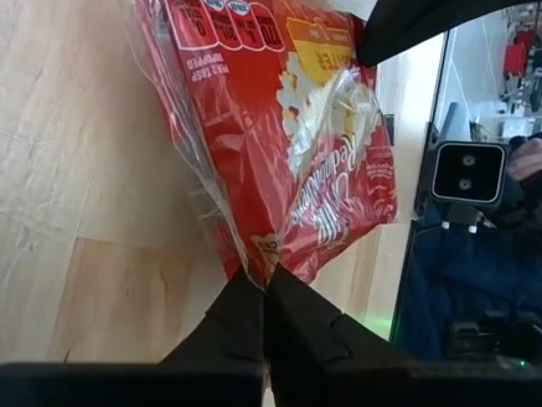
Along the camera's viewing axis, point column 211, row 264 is 134 millimetres out.
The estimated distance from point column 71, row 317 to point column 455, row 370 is 86 millimetres.
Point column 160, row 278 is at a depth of 115 millimetres.
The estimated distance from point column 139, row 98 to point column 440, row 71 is 299 millimetres.
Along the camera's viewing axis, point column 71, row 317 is 92 millimetres out.
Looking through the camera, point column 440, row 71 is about 337 millimetres away.
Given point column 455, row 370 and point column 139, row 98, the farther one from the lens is point column 139, row 98.
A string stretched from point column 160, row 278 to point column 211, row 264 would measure 22 millimetres.
